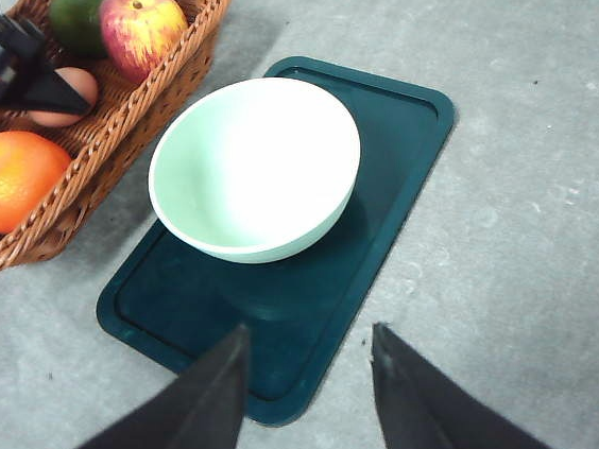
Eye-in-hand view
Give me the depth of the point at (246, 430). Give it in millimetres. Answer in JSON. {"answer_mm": 280}
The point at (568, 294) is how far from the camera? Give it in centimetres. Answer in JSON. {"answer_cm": 28.4}
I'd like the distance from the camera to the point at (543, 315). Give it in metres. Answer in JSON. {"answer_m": 0.281}
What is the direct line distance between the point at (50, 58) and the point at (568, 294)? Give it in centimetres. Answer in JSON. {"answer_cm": 46.7}
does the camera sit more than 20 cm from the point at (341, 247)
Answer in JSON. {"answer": true}
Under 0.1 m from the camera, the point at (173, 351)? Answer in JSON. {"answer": false}
